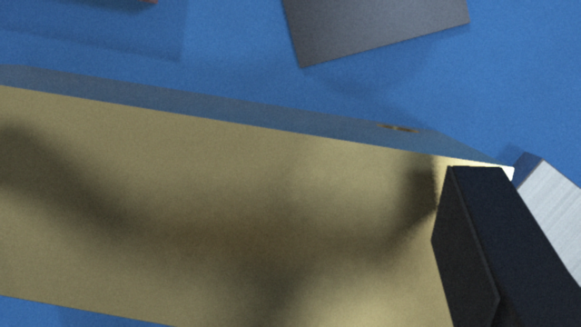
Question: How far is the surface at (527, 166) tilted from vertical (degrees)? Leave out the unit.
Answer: 0

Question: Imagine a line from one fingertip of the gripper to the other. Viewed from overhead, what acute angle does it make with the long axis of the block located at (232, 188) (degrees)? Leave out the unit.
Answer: 7

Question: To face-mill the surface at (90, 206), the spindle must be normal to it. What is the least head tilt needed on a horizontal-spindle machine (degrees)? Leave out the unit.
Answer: 90

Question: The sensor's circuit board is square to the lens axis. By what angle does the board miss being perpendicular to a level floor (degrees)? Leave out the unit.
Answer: 80

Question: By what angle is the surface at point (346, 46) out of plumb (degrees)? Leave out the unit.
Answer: 90

